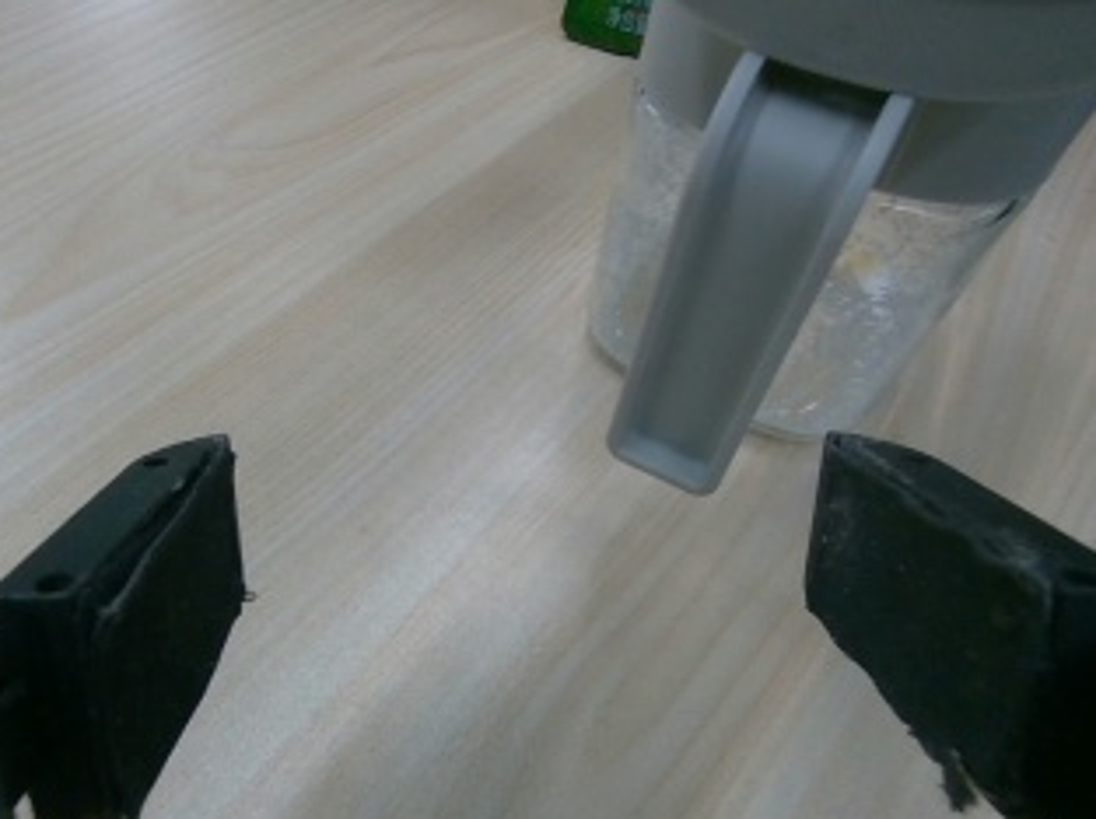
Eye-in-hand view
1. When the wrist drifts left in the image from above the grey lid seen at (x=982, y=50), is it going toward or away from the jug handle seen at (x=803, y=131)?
toward
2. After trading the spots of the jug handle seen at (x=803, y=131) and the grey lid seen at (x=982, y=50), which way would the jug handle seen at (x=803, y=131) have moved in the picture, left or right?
right
